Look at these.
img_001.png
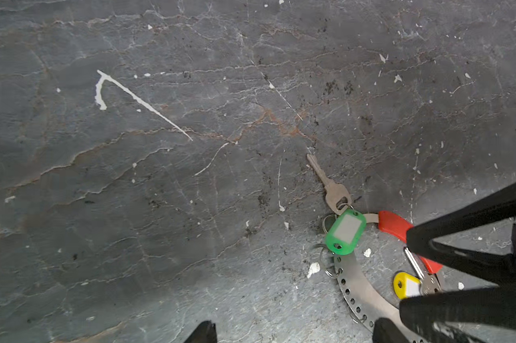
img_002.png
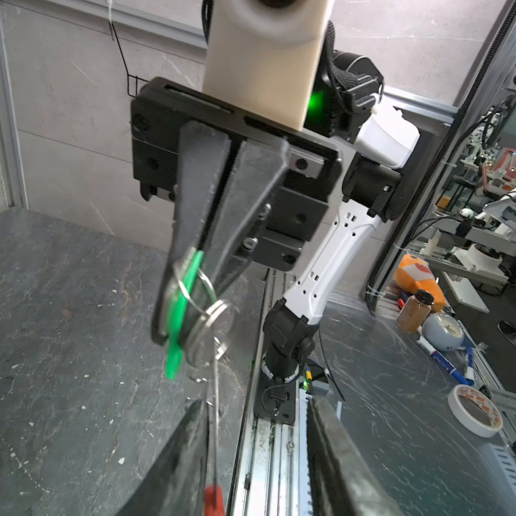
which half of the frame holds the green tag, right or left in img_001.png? Right.
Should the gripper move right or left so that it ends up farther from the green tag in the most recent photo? Right.
